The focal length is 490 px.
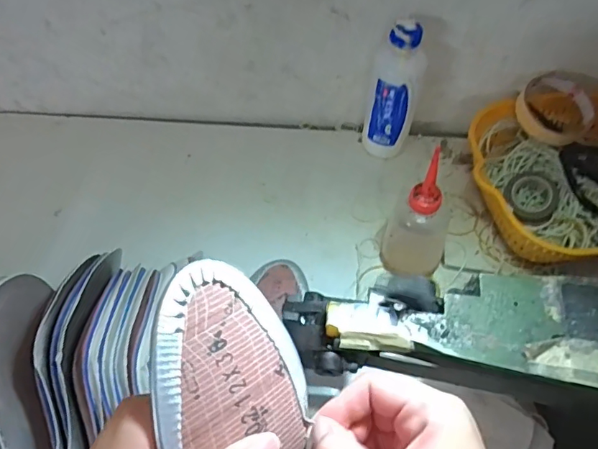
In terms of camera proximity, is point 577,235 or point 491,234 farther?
point 491,234

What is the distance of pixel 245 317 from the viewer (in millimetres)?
244

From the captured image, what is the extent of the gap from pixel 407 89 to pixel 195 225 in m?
0.28

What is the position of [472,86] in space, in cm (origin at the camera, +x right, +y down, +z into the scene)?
(20.2, -16.0, 57.4)

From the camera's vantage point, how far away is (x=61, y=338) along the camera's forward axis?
43.0cm

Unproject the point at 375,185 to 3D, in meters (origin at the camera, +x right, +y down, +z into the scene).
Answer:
(0.093, -0.048, 0.601)

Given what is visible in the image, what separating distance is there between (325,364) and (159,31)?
1.329ft

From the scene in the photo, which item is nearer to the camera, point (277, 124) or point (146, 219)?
point (146, 219)

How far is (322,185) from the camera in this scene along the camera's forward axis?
2.001ft

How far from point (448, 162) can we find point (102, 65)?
43.9cm

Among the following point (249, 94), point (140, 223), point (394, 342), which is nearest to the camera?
point (394, 342)

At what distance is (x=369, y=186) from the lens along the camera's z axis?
23.72 inches

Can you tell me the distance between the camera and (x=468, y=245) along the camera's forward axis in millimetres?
558

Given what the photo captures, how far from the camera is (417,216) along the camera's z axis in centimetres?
47.2

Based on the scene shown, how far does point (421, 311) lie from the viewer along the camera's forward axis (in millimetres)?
333

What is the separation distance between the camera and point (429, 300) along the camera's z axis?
337 millimetres

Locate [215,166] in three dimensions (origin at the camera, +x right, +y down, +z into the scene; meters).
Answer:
(-0.105, -0.074, 0.626)

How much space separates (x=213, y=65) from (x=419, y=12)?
0.24 metres

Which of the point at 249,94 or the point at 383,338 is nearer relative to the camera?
the point at 383,338

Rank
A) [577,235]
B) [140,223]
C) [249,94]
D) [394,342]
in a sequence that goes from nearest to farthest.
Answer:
[394,342]
[577,235]
[140,223]
[249,94]

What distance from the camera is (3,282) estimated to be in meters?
0.44

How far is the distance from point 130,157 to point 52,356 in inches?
11.01

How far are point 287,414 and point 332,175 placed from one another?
40.1cm
